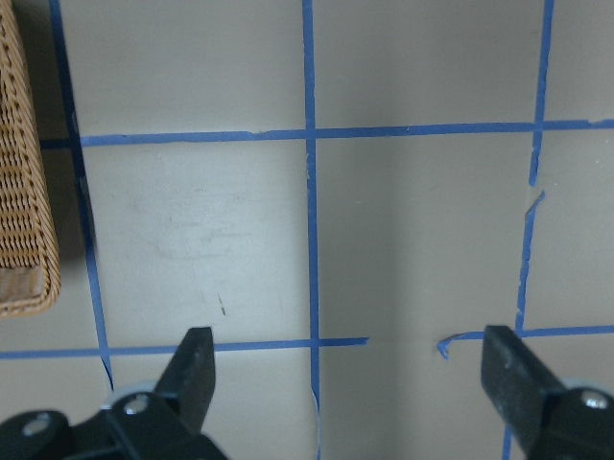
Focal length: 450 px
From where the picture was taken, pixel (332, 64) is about 0.449 m away.
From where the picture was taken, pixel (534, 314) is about 0.525 m away.
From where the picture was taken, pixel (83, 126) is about 0.452 m away.
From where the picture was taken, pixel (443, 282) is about 0.510 m away.
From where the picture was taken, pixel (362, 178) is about 0.478 m away.
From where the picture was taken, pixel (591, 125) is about 0.474 m away.
